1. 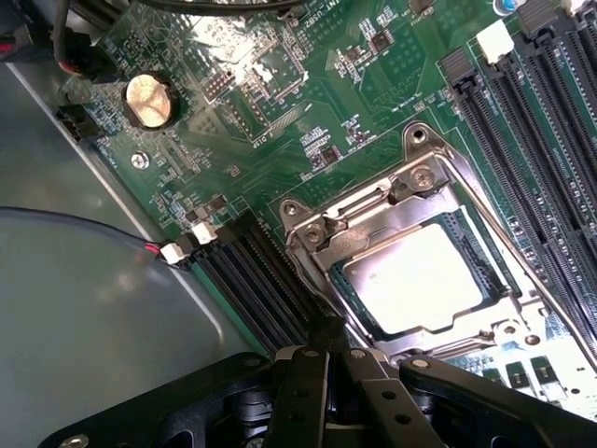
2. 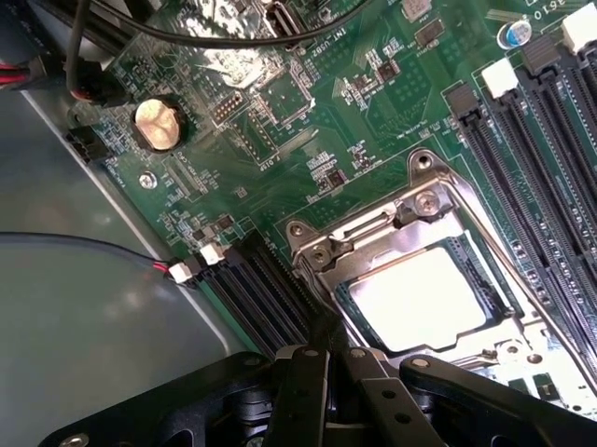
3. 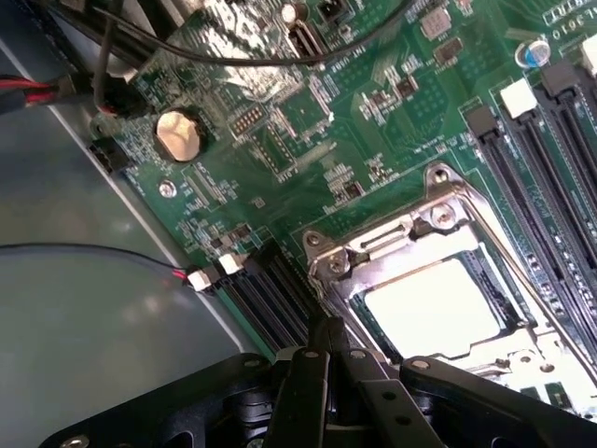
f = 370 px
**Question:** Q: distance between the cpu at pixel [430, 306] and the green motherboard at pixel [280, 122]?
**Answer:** 9 cm.

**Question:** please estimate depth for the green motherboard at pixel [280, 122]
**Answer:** 14 cm.

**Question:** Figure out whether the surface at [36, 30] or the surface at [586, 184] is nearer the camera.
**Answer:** The surface at [586, 184].

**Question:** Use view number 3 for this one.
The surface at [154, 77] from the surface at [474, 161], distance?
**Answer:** 13 cm.

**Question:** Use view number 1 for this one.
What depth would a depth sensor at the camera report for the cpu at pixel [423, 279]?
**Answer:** 14 cm.

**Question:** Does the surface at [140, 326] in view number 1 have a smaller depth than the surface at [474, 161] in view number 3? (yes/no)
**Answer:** No.

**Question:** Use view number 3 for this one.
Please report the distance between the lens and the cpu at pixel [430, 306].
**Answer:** 15 cm.

